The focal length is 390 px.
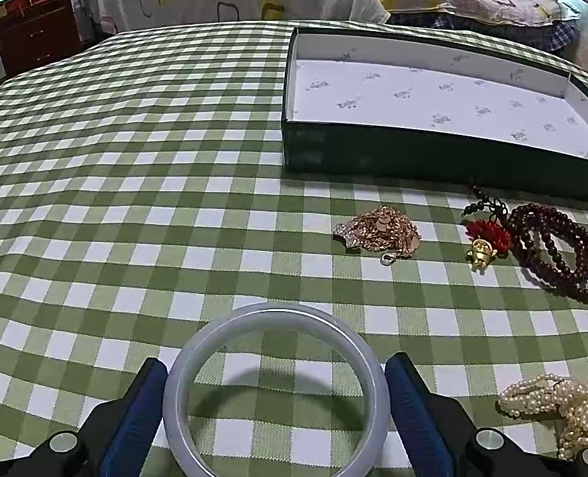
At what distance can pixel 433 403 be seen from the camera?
3.30 inches

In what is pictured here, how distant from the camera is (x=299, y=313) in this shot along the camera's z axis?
12.5 centimetres

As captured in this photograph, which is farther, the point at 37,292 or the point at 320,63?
the point at 320,63

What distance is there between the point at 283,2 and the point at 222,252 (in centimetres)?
70.1

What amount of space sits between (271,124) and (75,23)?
201.4 centimetres

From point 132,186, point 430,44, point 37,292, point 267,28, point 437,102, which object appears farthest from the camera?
point 267,28

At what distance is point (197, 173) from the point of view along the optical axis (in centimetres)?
23.4

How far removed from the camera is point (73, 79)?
14.75 inches

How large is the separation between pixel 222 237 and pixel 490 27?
1.030 metres

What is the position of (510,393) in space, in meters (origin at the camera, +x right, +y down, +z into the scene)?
(0.090, 0.062, 0.132)

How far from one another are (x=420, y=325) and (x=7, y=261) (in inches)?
8.80

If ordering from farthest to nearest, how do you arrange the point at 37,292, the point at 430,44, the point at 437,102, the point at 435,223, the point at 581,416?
the point at 430,44 → the point at 437,102 → the point at 435,223 → the point at 37,292 → the point at 581,416

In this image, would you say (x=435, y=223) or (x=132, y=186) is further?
(x=132, y=186)

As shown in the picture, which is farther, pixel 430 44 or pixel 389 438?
pixel 430 44

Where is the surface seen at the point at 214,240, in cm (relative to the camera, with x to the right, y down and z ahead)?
(-4.0, 0.1, 19.5)

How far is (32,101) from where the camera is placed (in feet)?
1.129

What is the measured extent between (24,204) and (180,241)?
0.129 meters

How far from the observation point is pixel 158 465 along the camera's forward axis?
4.58 inches

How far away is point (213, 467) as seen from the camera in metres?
0.117

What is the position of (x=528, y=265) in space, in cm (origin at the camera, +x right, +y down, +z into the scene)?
(12.8, 1.3, 18.5)

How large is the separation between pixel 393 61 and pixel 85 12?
218.0 centimetres

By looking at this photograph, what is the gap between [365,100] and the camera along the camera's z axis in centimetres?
30.5

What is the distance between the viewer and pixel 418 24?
668 mm
